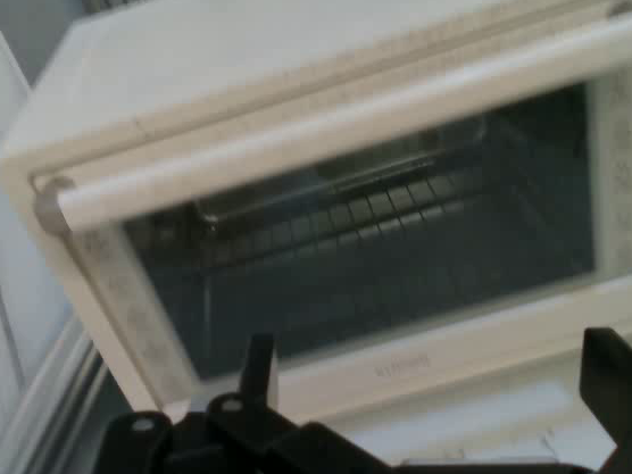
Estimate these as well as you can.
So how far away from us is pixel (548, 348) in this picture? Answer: 0.56 m
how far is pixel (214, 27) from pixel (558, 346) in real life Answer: 0.37 m
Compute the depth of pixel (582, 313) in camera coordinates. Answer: 0.55 m
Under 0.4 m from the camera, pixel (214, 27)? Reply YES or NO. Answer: NO
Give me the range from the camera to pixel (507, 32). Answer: 0.42 m
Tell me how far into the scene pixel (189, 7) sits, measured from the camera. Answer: 0.63 m
